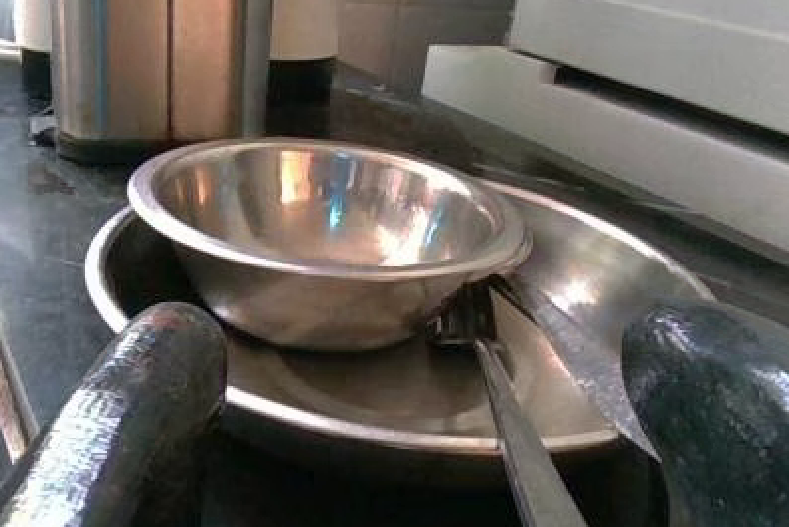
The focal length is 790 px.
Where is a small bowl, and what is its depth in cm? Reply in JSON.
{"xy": [291, 201], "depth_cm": 27.1}
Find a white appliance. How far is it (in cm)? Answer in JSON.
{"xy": [746, 40], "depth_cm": 41.8}
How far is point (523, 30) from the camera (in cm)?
56.2
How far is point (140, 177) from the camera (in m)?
0.237
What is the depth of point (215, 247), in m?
0.204
